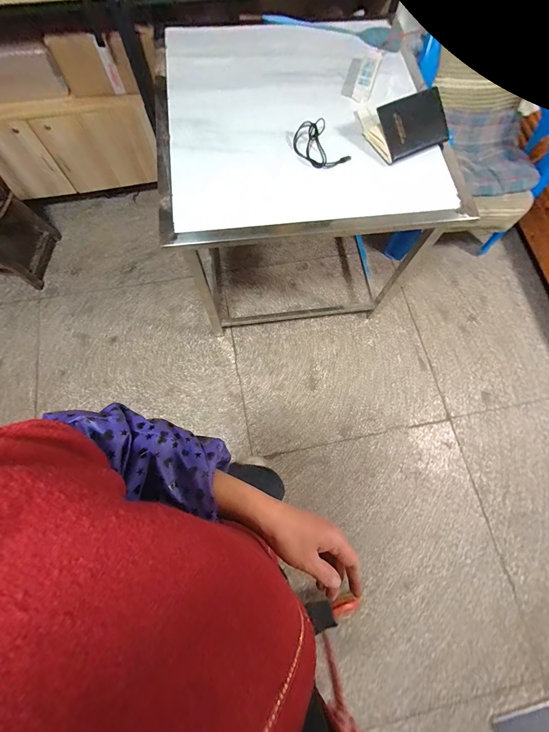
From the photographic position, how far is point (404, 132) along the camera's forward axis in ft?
2.722

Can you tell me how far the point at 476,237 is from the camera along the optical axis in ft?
5.374

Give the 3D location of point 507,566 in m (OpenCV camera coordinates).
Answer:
(0.901, 0.777, 1.144)

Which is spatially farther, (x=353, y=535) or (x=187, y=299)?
(x=187, y=299)

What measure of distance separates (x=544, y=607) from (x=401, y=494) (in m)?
0.615

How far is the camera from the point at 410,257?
3.404ft

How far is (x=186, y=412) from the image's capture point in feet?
4.256

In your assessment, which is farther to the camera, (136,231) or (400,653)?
(136,231)

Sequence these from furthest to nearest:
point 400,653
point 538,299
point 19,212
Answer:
point 538,299
point 19,212
point 400,653

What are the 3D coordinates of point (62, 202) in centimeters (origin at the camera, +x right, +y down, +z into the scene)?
(-108.0, -83.3, 150.9)

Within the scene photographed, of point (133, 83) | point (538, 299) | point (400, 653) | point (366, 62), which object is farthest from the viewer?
point (538, 299)

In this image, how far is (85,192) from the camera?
1.520 metres

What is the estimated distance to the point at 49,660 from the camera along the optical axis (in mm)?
118

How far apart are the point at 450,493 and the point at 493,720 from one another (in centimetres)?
71.7

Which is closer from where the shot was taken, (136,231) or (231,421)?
(231,421)

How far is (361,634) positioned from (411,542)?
0.371 m

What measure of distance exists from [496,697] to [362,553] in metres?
0.617

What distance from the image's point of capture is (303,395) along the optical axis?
1340 mm

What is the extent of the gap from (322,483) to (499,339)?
1.127 m

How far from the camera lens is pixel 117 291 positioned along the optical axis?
146.1 cm

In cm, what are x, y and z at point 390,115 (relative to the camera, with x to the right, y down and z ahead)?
(33.3, -71.7, 84.7)

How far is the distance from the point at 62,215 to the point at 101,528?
74.71 inches

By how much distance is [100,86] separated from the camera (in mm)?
1177
